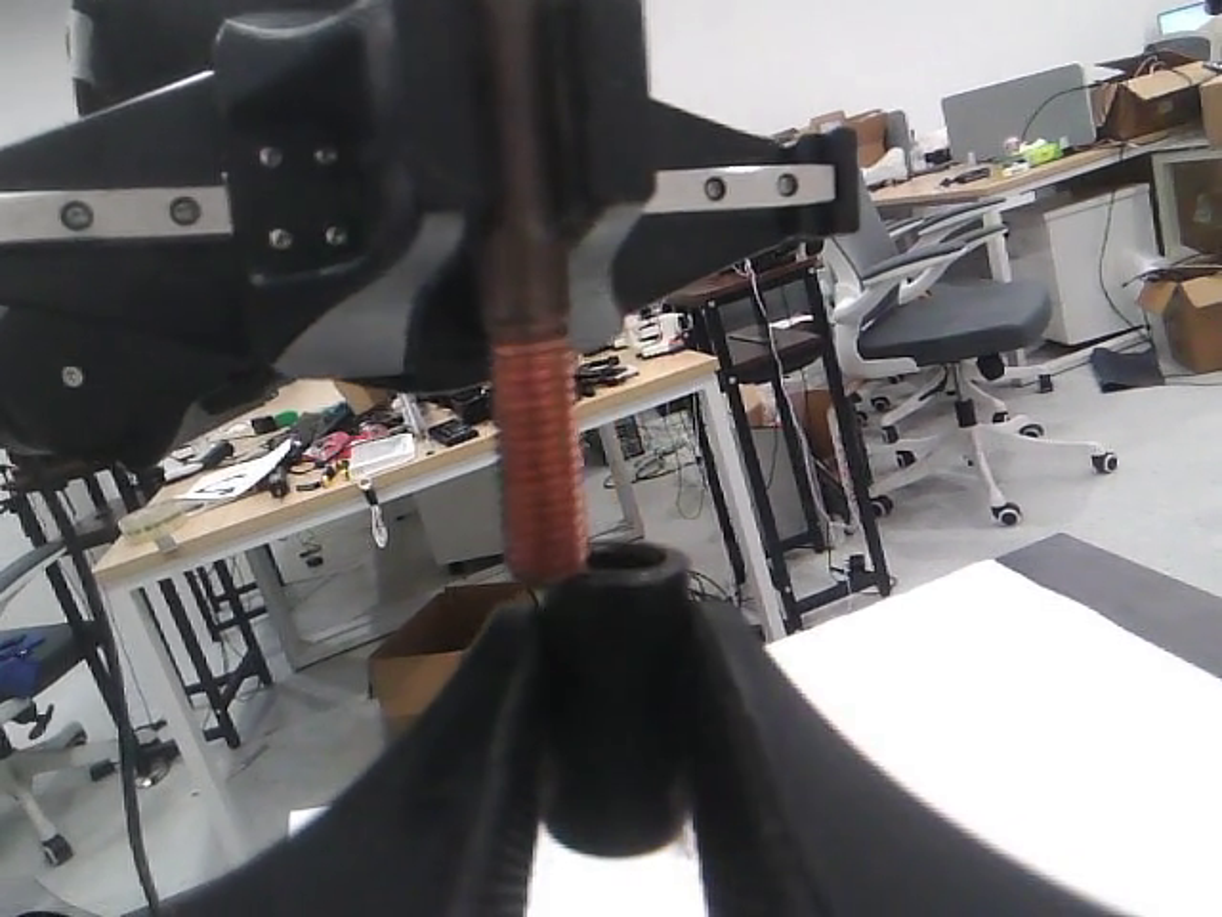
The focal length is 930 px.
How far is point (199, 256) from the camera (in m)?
0.146
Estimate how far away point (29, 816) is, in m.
2.327
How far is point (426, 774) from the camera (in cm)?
7.9
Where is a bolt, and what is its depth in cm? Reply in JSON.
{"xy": [79, 214], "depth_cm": 13.7}
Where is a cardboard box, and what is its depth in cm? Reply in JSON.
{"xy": [422, 654], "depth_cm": 233.8}
